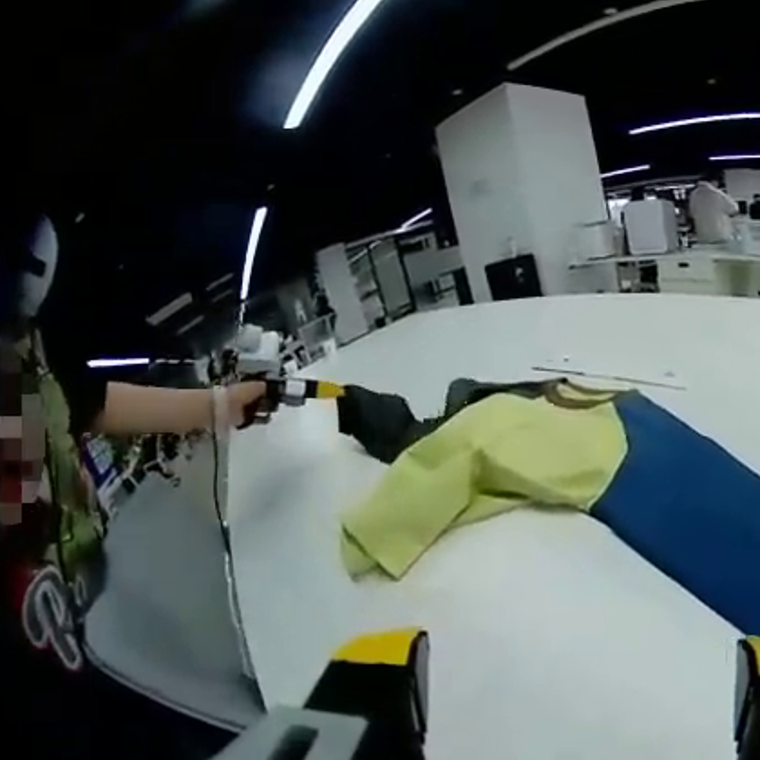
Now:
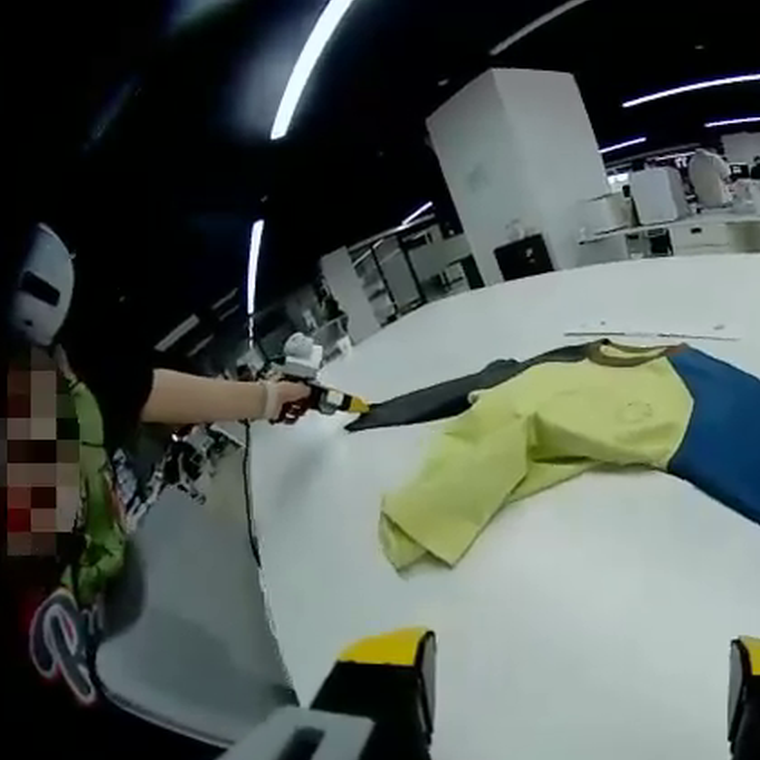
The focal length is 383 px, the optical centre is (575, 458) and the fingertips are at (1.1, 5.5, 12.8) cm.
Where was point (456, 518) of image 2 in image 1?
[405, 536]
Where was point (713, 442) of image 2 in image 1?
[637, 491]
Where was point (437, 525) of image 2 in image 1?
[387, 540]
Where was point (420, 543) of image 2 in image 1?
[371, 555]
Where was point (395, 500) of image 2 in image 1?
[352, 512]
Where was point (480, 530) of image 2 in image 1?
[423, 550]
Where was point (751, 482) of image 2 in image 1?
[666, 533]
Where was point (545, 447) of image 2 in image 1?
[487, 481]
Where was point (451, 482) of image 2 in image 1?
[403, 501]
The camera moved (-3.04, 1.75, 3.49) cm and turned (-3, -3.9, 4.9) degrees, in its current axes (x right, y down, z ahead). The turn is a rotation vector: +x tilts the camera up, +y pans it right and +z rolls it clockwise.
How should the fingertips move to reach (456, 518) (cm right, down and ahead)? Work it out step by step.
Match in image 1: (405, 536)
Lens distortion: too large to triangulate
Depth by eye ≈ 27.6 cm
Right of the camera ≈ -8.9 cm
Down from the camera ≈ 4.5 cm
Offset = (right, down, depth) - fingertips = (-8.9, 4.5, 27.6) - (1.1, 5.5, 12.8) = (-10.0, -1.0, 14.8) cm
Is that point where the fingertips would close? no
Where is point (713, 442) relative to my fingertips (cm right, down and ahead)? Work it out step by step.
Match in image 1: (637, 491)
Lens distortion: too large to triangulate
Depth by eye ≈ 28.1 cm
Right of the camera ≈ 10.6 cm
Down from the camera ≈ -1.3 cm
Offset = (right, down, depth) - fingertips = (10.6, -1.3, 28.1) - (1.1, 5.5, 12.8) = (9.5, -6.8, 15.3) cm
Is that point where the fingertips would close? no
